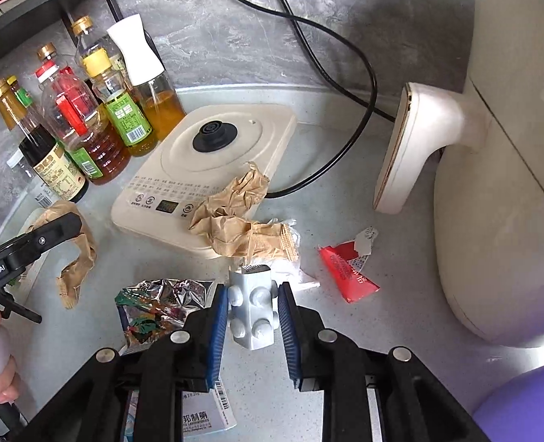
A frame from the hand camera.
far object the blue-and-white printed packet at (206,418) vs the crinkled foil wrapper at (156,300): The crinkled foil wrapper
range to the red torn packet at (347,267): 7 inches
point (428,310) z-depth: 6 inches
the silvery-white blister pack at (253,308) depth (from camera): 5 inches
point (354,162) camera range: 10 inches
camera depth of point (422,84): 5 inches
